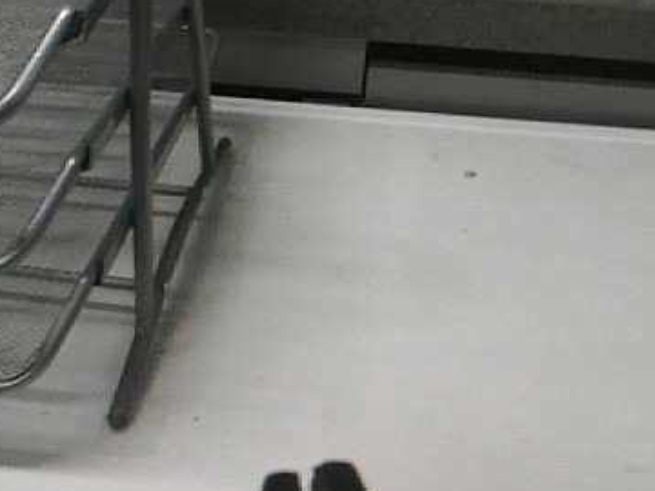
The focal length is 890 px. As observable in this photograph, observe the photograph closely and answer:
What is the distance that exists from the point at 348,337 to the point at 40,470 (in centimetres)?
17.2

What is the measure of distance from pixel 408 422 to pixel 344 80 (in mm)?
341

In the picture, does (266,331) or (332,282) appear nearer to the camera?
(266,331)

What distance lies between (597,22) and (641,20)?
0.094 feet

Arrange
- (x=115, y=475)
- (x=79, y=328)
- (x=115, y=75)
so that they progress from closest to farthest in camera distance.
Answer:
(x=115, y=475) → (x=115, y=75) → (x=79, y=328)

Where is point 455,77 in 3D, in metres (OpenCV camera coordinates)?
(0.096, -0.126, 0.688)

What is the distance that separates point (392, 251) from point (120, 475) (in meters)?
0.227

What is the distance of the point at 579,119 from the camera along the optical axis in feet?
2.290

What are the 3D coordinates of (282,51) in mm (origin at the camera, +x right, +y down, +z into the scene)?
(-34, -146, 687)

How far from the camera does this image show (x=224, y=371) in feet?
1.486

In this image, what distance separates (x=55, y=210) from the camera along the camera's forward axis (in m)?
0.358

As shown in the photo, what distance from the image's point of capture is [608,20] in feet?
2.108

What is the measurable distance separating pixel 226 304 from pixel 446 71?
29.0cm

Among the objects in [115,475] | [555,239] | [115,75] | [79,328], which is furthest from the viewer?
[555,239]

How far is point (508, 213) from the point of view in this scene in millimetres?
591

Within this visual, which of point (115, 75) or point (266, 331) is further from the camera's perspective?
point (266, 331)

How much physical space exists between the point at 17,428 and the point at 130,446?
0.055 m

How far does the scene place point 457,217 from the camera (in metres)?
0.585

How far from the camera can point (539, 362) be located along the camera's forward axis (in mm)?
471

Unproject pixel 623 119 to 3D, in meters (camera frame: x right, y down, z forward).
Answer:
(0.224, -0.095, 0.695)

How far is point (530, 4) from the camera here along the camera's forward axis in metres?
0.642

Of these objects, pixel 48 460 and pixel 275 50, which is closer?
pixel 48 460

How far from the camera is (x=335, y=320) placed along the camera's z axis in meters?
0.491
